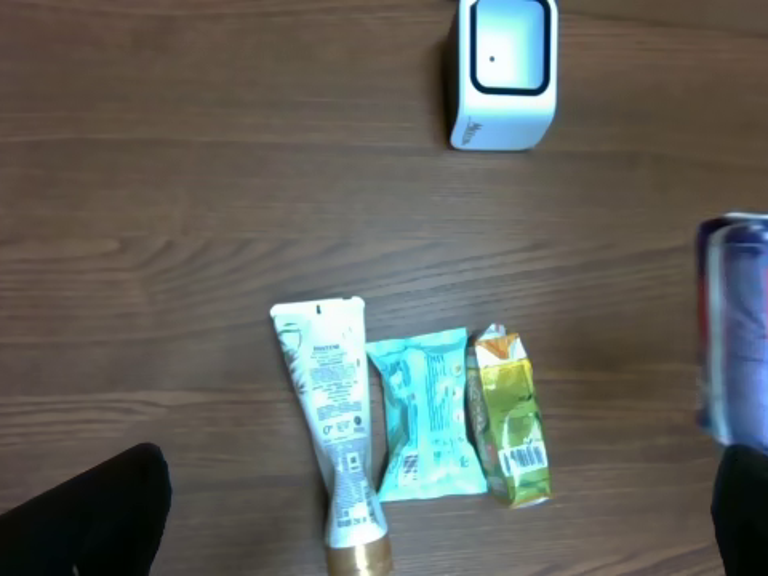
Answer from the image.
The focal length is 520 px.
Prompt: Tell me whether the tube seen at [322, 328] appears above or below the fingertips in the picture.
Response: The tube seen at [322, 328] appears above the fingertips in the picture.

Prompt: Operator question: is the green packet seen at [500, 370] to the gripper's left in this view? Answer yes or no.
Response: no

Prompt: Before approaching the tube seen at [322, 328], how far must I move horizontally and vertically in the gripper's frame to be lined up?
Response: The gripper should go 8.8 centimeters left and 13.9 centimeters down.

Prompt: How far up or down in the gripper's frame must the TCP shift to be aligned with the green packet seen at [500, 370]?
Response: Move 17.2 centimeters down.

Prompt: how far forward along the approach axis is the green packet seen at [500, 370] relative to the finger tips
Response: 27.9 centimeters from the fingertips.

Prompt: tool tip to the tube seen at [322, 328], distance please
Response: 33.2 centimeters.

